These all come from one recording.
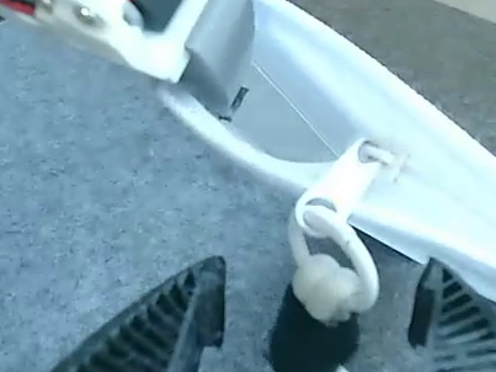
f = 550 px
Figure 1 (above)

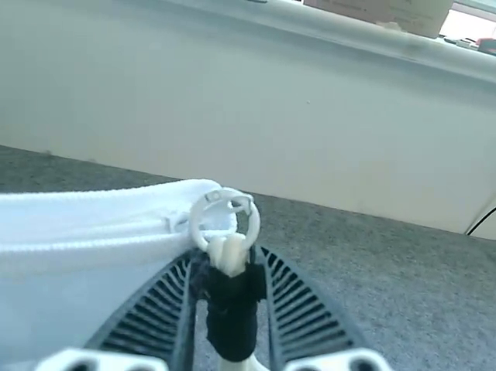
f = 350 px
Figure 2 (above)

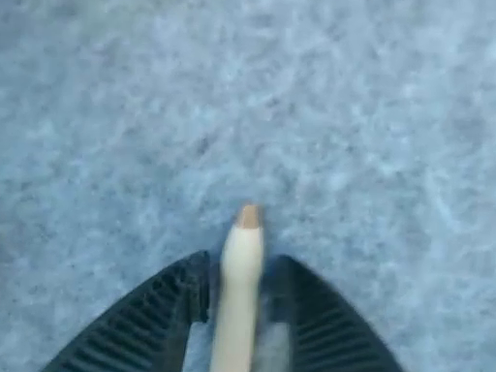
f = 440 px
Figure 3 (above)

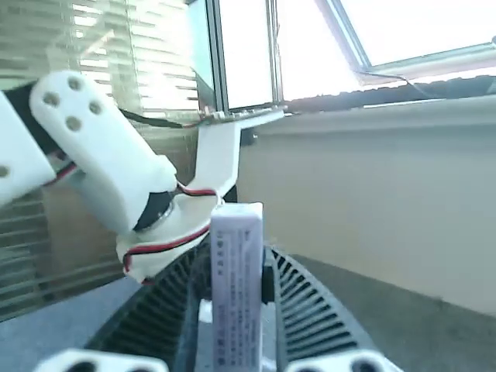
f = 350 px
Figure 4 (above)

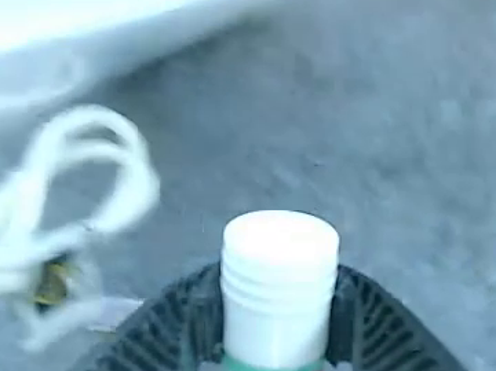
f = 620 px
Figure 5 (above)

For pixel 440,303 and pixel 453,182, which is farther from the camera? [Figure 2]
Pixel 453,182.
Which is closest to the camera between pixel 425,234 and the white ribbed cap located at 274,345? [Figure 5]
The white ribbed cap located at 274,345.
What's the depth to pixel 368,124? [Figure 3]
10.8 centimetres.
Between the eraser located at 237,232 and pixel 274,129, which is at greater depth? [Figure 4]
Pixel 274,129.
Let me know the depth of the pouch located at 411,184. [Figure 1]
11.5 centimetres.
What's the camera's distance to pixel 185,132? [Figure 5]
29.1 centimetres.
